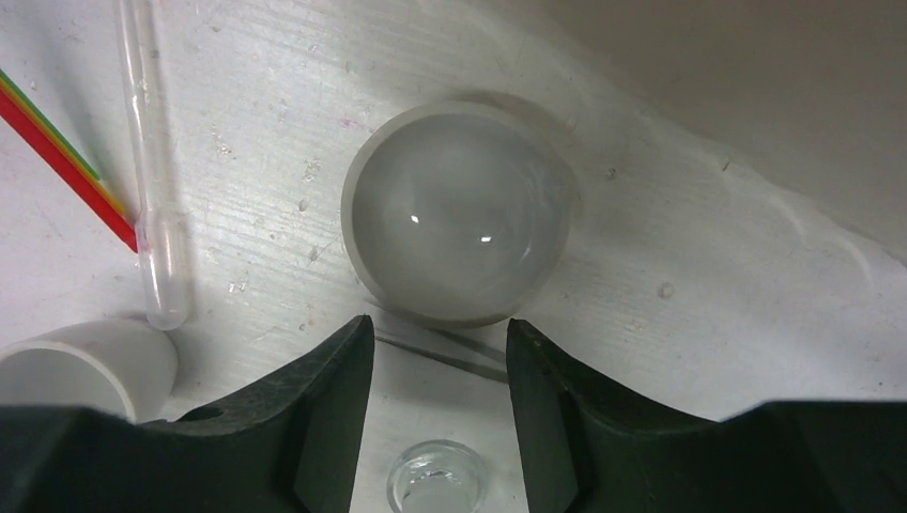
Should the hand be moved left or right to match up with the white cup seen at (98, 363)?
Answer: left
